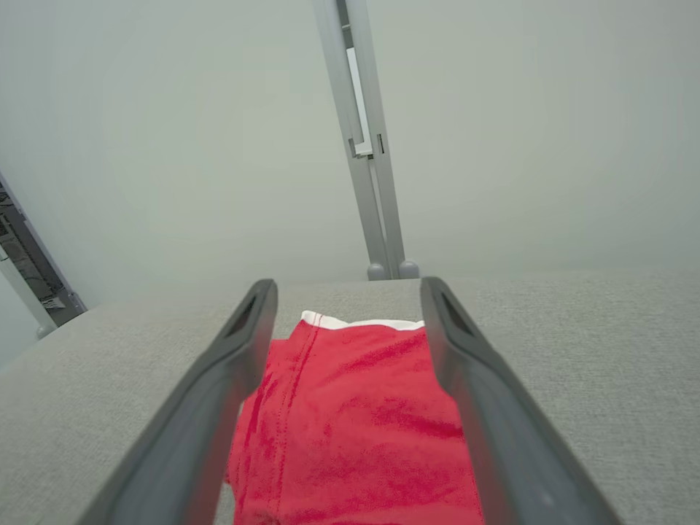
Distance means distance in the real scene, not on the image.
Operator: The point at (443,151) from the point at (92,478), distance? Roughly is fine.
Robot: about 637 mm
Operator: Looking at this photo, is the point at (587,230) or the point at (348,363) farther from where the picture was taken?
Robot: the point at (587,230)
Operator: What's the range from the camera to the point at (92,478)? Roughly is fine.
Robot: about 268 mm
Operator: If I'm looking through this camera, how far away is the point at (210,59)? Roughly is fine.
Robot: about 656 mm
Operator: Is the point at (80,89) in excess of 2000 mm from the lens? Answer yes or no.
Robot: no
Operator: If you stretched a string from the point at (348,363) straight to the point at (210,59), how long would it be? Roughly is fine.
Robot: about 664 mm
Operator: how far between the point at (235,42) and the point at (80,89)
Roughly is fine.
Robot: about 405 mm
